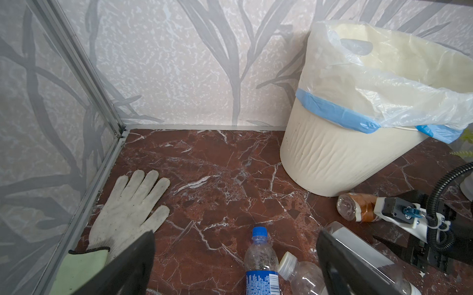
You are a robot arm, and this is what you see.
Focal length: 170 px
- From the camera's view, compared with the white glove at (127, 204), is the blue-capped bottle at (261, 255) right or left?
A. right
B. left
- A. right
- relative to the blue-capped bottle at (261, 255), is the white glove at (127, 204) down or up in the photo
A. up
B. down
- A. up
